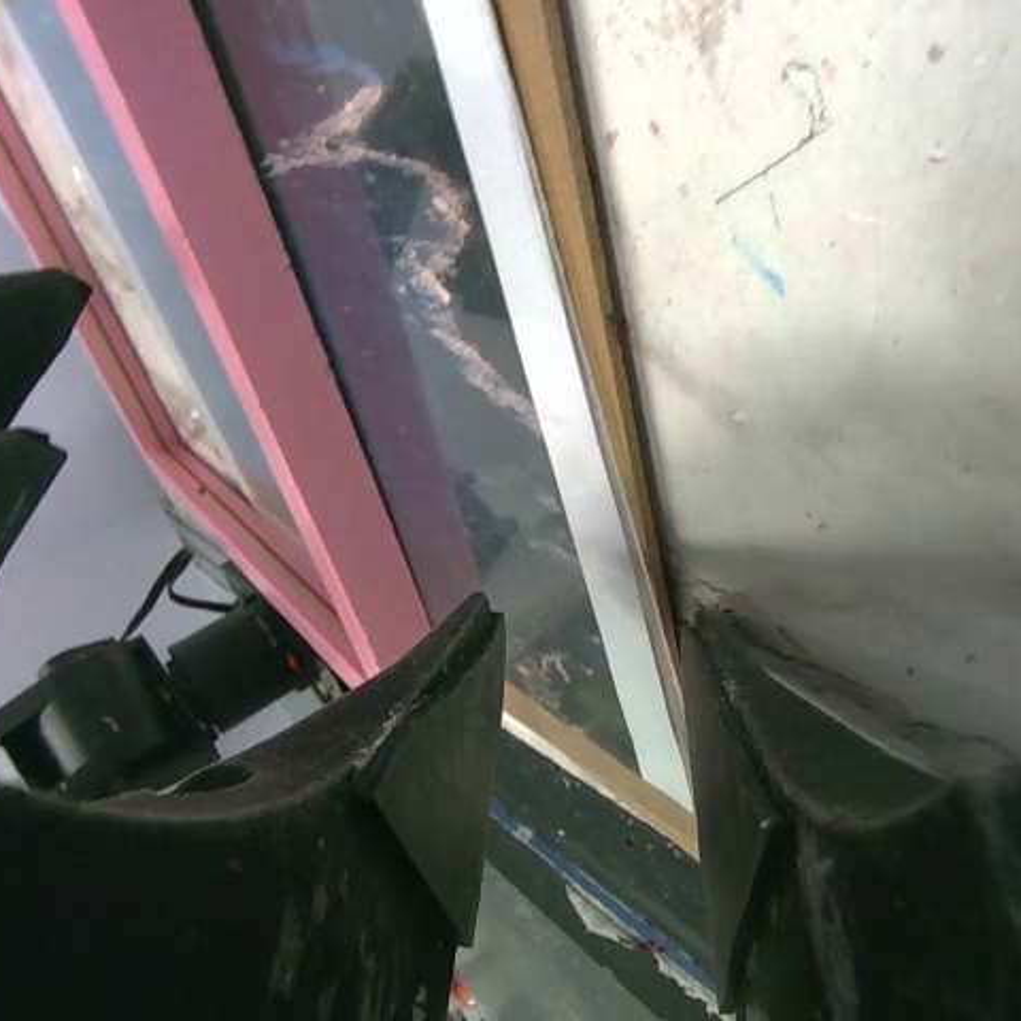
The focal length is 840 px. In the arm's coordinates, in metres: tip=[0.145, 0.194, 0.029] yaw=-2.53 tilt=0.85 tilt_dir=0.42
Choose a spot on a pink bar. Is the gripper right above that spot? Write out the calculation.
Pink bar: at (145, 58)
Going straight down, the gripper lands at: (645, 589)
Gap right in the image: about -0.129 m
Gap up in the image: about 0.074 m
Image right, in the arm's axes = (cos(yaw), sin(yaw)) = (cos(-2.53), sin(-2.53)) = (-0.819, -0.574)
Image up, in the arm's axes = (-sin(yaw), cos(yaw)) = (0.574, -0.819)
Move = gap right * image right + gap up * image up = -0.129 * (-0.819, -0.574) + 0.074 * (0.574, -0.819) = (0.148, 0.013) m
Goal = tip + move = (0.145, 0.194) + (0.148, 0.013) = (0.293, 0.207) m
Distance to move = sqrt(0.148^2 + 0.013^2) = 0.149 m
Lined up (within 0.02 m)? 0.149 >= 0.02, so no
